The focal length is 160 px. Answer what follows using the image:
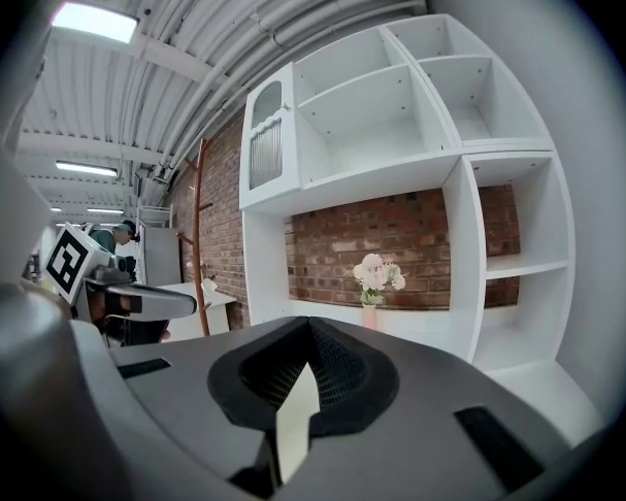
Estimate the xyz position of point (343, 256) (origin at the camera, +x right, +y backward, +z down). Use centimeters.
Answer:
(13.9, -69.7, 2.6)

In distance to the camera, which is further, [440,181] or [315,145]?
[315,145]

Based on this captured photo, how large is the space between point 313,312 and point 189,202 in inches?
89.43

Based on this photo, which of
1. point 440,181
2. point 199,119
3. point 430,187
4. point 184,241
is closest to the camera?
point 440,181

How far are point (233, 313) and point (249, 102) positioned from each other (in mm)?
1484

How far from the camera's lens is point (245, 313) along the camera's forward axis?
1111 mm

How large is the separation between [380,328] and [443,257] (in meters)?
0.358

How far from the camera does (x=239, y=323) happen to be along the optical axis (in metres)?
1.167

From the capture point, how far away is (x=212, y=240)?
4.481ft

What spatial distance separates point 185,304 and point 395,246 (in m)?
0.648

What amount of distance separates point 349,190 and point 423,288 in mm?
465

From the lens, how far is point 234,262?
1159 millimetres

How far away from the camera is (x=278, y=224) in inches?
29.62

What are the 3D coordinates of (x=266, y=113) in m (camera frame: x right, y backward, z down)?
(-0.186, -0.488, -0.552)

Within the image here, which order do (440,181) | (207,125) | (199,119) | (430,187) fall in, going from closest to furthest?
(440,181)
(430,187)
(199,119)
(207,125)

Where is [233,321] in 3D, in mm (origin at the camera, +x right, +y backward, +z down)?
(-688, -1221, 625)

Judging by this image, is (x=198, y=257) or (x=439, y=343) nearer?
(x=439, y=343)

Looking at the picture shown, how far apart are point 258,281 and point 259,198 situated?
0.336m

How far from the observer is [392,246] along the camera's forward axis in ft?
1.929

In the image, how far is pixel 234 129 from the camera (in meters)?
1.171

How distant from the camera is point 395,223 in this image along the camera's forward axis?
0.574 meters

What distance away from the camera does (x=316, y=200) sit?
1.773 ft

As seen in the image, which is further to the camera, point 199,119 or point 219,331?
point 199,119
